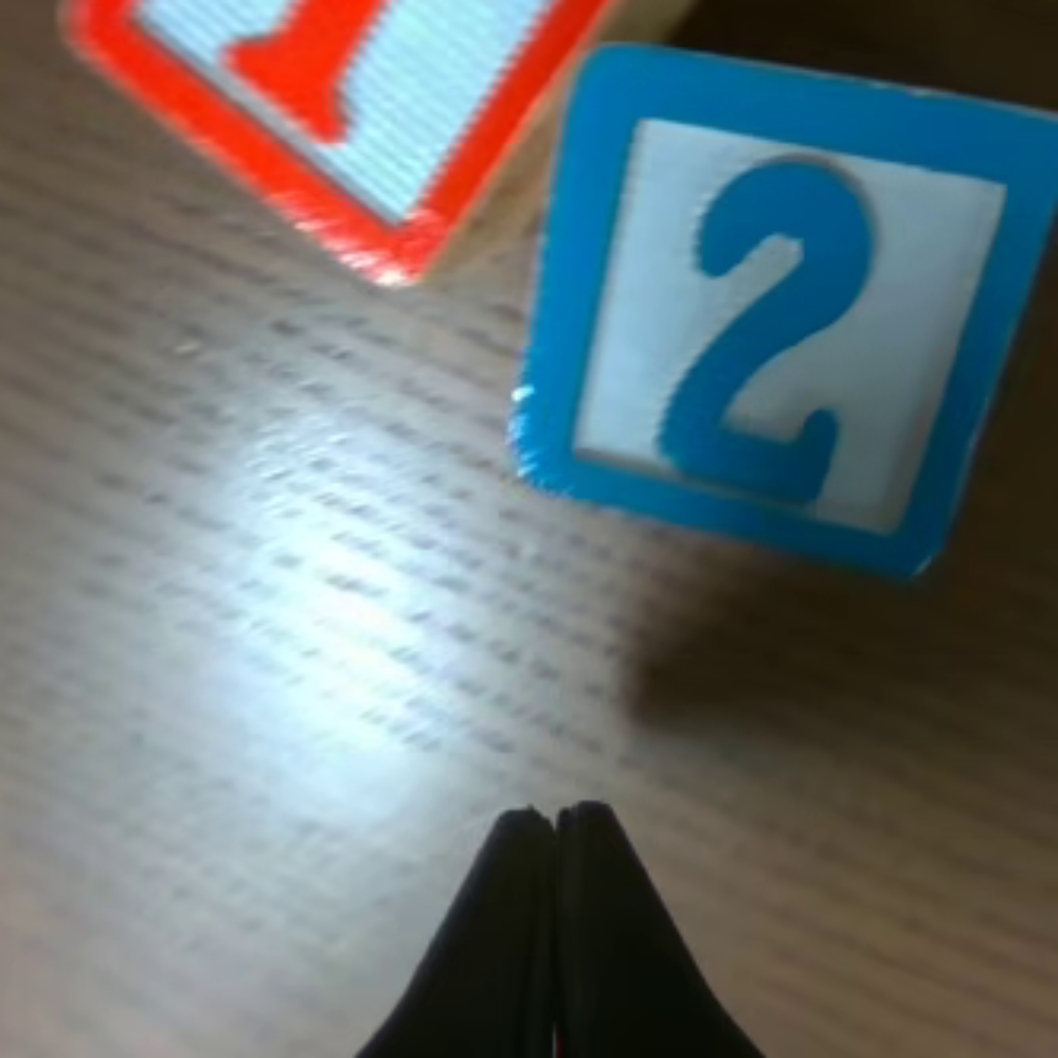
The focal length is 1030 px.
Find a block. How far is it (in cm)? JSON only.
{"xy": [799, 223], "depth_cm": 6.2}
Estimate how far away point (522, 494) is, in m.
0.105
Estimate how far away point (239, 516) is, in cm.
11.2
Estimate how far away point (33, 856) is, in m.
0.136
